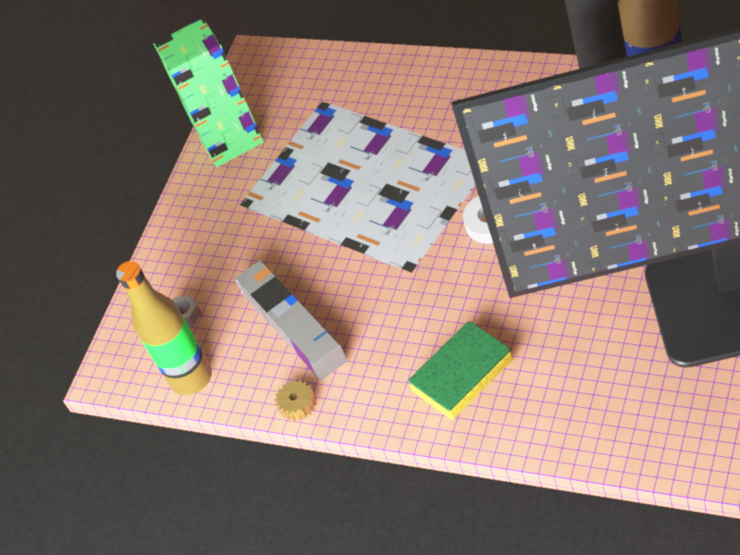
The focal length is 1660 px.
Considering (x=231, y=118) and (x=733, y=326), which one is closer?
(x=733, y=326)

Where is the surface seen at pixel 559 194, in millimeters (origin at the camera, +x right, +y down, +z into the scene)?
(210, -92, 1842)

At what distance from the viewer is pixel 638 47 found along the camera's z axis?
2.122 m

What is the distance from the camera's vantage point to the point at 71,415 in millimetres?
2964

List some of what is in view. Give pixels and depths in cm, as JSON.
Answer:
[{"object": "box", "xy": [209, 92], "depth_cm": 228.6}]

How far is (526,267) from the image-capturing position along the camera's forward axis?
1936mm

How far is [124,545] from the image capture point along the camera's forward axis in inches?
109.12

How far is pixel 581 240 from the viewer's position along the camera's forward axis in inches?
75.12

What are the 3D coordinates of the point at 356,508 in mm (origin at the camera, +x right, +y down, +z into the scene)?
(-22, 377, 2705)

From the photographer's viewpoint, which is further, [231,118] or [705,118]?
[231,118]

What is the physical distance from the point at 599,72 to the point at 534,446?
19.65 inches

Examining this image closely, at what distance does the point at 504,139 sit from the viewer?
5.782ft

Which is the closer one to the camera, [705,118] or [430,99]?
[705,118]

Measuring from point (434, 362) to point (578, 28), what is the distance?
0.453 meters

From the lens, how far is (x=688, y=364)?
1.988 meters

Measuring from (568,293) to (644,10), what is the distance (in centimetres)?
36.8

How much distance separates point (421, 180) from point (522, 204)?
1.451 feet

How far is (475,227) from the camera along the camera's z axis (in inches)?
85.81
